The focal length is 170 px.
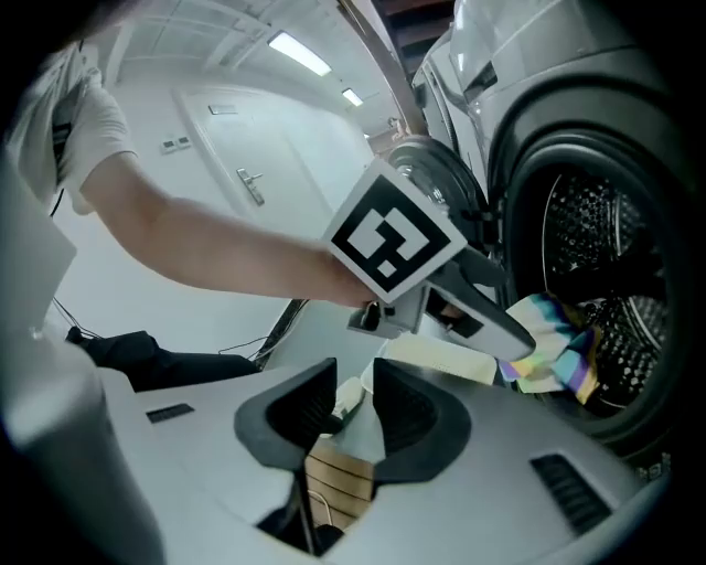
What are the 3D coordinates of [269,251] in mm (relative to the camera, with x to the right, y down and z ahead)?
(-76, -25, 141)

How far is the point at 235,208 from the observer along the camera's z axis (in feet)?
3.204

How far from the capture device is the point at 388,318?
0.124 metres

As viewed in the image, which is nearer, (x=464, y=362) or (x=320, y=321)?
(x=464, y=362)

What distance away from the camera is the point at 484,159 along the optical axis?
24.3 cm

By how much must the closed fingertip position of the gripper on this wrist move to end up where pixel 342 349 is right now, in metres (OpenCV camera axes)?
(-0.050, 0.322, 0.733)

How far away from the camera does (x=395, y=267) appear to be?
9.2 cm

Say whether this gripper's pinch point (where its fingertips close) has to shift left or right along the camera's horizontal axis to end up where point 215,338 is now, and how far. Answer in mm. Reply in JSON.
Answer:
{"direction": "left", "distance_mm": 768}

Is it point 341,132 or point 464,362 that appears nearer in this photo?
point 464,362

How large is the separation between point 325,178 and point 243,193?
137.0 cm

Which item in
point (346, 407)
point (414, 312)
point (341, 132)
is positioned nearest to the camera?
point (414, 312)

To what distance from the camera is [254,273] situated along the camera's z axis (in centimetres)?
14.2

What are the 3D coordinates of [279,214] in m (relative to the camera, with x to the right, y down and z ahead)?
(-0.641, -0.559, 1.325)

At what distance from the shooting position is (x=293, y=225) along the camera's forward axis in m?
1.459

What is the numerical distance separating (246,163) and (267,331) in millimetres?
1337

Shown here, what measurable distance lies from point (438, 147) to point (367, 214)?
1.276 ft

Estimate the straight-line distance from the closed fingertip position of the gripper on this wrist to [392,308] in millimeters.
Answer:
49

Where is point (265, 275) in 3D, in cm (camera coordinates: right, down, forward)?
(-8.2, -0.3, 14.4)

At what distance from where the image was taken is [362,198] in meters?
0.081

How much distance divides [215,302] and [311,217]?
1.255m

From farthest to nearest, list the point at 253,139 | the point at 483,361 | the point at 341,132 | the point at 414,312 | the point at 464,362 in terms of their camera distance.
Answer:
the point at 341,132, the point at 253,139, the point at 464,362, the point at 483,361, the point at 414,312

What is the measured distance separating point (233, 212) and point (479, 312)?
135.6 centimetres

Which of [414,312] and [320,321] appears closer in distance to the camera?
[414,312]

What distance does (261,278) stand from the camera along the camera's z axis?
145mm

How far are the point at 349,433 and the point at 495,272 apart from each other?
0.710m

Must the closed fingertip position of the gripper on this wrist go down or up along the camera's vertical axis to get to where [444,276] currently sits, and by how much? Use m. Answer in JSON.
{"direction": "up", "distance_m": 0.055}

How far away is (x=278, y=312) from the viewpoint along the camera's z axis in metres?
1.168
